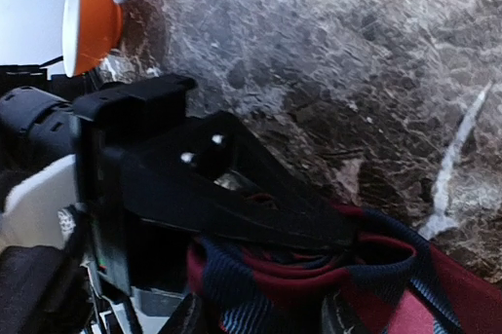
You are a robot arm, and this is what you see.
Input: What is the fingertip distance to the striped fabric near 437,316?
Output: 0.055 meters
